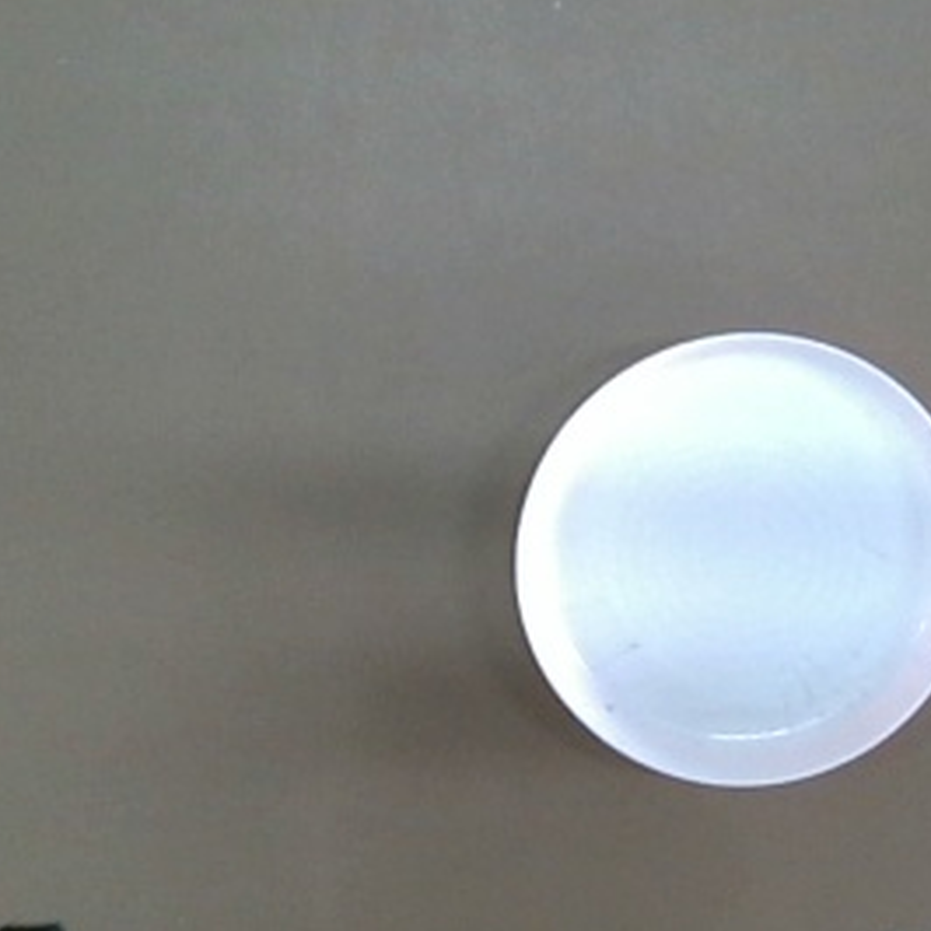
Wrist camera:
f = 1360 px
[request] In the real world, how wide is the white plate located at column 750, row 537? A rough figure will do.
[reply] About 18cm.
